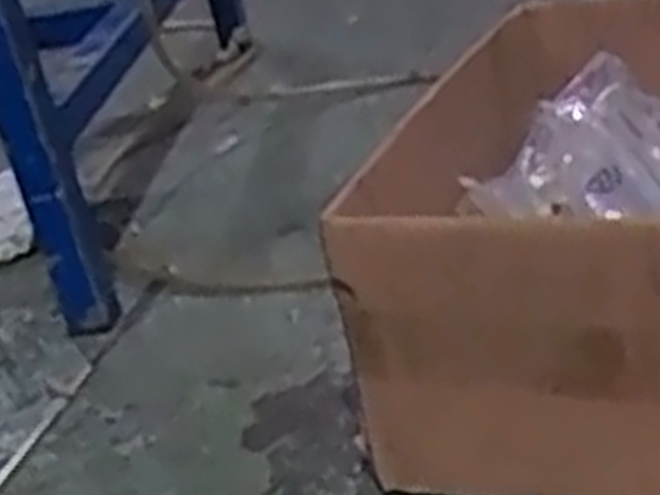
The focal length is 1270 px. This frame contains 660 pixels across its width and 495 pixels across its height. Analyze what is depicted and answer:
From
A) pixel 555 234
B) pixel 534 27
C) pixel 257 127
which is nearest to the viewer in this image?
pixel 555 234

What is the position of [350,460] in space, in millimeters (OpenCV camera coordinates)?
(13, 142, 844)

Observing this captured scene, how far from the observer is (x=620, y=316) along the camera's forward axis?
2.218 ft

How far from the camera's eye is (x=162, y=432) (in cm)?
92.0

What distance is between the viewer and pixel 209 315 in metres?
1.05

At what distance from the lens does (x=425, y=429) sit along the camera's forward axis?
2.501ft

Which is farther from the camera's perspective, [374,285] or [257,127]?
[257,127]

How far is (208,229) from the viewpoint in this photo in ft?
3.87

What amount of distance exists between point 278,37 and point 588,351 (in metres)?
1.00

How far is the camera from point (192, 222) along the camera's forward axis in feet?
3.96

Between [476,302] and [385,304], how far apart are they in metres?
0.05

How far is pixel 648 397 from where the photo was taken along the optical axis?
68.9 centimetres

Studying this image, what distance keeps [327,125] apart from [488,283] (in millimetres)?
642

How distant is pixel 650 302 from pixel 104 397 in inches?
18.52

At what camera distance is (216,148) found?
1.36m

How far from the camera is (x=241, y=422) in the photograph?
91.1 centimetres

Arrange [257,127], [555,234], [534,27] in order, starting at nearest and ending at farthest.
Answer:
[555,234], [534,27], [257,127]

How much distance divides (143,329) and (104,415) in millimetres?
118

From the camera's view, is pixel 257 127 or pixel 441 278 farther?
pixel 257 127

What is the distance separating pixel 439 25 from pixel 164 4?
1.385 feet

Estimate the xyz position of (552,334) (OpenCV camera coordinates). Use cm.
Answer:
(12.3, 4.8, 70.1)

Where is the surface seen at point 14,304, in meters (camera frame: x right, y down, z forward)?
(-0.272, 0.050, 1.127)
